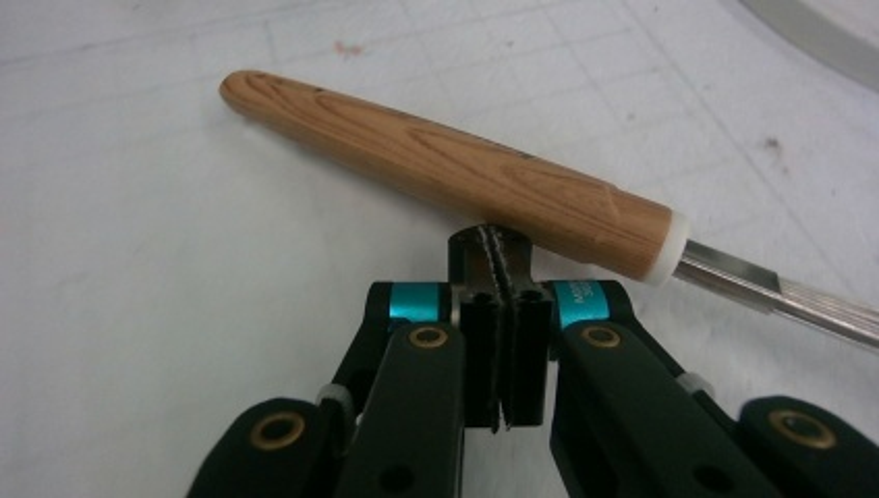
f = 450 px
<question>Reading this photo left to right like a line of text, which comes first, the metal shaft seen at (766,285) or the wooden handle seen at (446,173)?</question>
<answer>the wooden handle</answer>
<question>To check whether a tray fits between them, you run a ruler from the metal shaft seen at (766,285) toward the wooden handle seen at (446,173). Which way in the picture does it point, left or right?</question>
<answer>left</answer>
